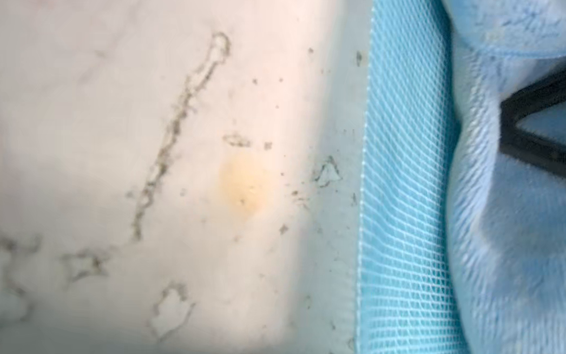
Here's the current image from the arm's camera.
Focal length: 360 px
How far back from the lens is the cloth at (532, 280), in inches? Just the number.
4.2
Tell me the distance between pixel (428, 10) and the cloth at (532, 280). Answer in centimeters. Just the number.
9.3
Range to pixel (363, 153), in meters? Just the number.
0.101
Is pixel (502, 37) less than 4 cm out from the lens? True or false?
false
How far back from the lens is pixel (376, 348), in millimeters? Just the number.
97
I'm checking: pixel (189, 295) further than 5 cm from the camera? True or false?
true
